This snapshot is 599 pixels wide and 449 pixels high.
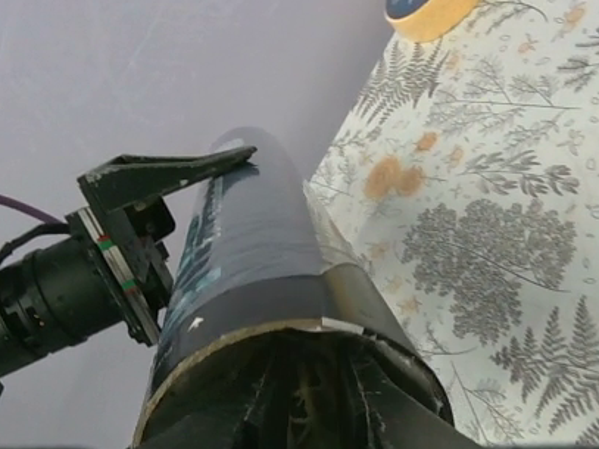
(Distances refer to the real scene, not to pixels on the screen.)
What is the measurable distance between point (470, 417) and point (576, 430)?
71 millimetres

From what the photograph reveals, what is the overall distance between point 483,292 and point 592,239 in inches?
3.14

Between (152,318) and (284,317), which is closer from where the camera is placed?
(284,317)

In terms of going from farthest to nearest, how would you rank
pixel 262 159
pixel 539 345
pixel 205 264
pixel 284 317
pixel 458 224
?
pixel 458 224, pixel 539 345, pixel 262 159, pixel 205 264, pixel 284 317

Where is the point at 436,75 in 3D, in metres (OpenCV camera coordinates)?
(0.128, -0.137, 0.547)

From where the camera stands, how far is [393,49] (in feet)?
2.055

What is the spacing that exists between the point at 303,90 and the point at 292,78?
0.020 metres

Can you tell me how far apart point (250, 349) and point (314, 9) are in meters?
0.587

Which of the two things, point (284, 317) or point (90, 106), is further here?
point (90, 106)

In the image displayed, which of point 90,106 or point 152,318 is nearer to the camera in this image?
point 152,318

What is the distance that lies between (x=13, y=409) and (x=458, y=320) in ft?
1.752

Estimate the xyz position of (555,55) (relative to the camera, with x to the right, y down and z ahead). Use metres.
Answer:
(0.191, -0.126, 0.436)

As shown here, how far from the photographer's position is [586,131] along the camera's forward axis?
0.385m

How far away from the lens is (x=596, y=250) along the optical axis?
34.0 centimetres

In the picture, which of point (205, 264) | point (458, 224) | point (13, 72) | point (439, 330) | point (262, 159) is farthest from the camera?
point (13, 72)

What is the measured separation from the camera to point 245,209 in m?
0.203

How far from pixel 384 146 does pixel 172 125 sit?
0.753 feet

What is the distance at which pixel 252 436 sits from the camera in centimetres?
9.1

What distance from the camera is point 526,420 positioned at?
328 mm

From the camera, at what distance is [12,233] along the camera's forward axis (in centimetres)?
59.7

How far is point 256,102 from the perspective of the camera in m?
0.659

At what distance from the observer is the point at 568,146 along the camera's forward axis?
0.391 meters

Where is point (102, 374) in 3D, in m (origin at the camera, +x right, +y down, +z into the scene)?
(-0.239, 0.182, 0.688)
